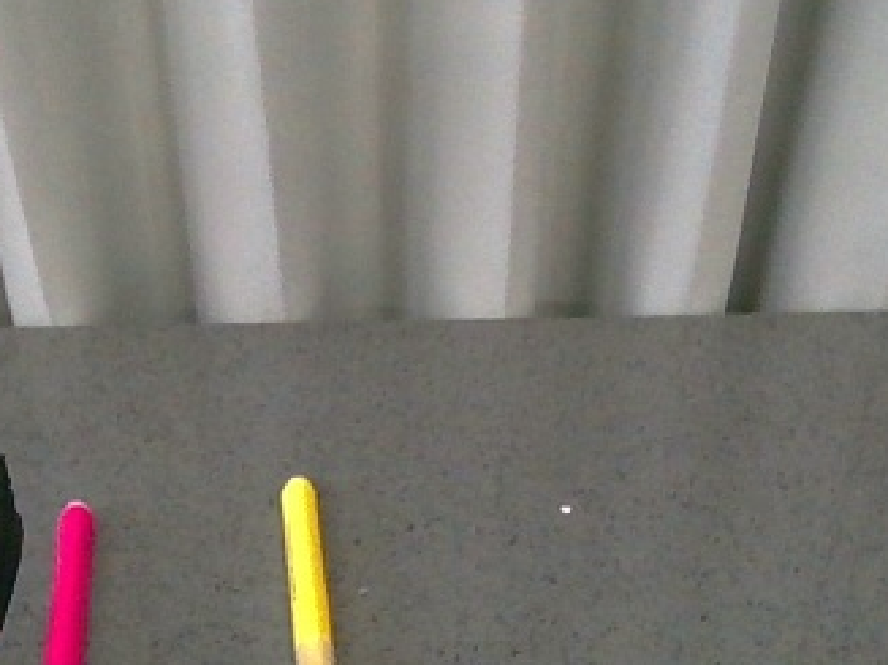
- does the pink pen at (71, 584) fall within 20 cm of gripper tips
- nope
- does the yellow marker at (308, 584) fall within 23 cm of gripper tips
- nope
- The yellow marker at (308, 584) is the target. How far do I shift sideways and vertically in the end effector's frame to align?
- left: 2.9 cm, down: 28.5 cm
